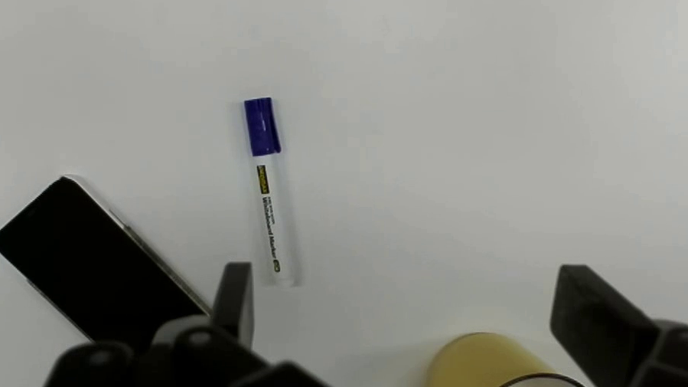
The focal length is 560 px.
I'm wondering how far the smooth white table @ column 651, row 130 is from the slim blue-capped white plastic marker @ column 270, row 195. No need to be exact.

28 centimeters.

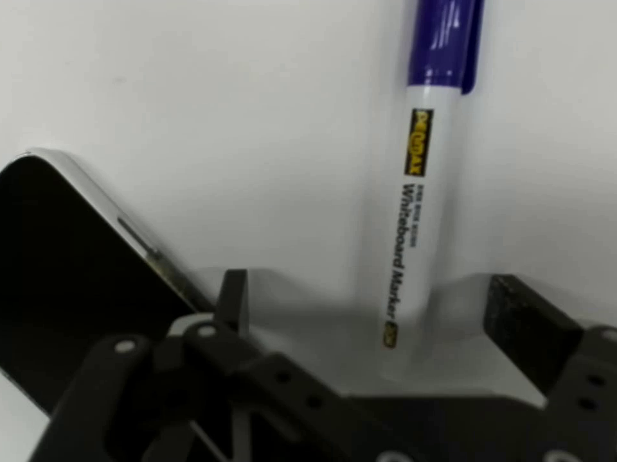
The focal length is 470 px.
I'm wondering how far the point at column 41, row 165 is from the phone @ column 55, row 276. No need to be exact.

4 centimeters.

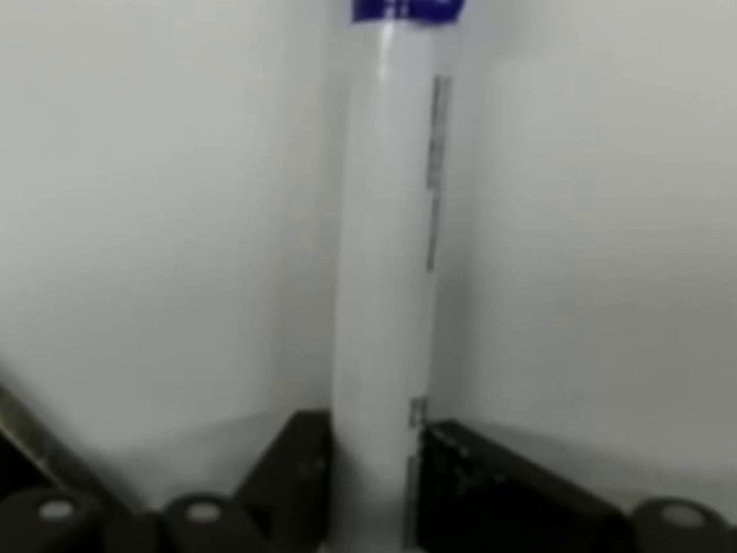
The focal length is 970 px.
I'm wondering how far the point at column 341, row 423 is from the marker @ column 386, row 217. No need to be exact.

3 centimeters.

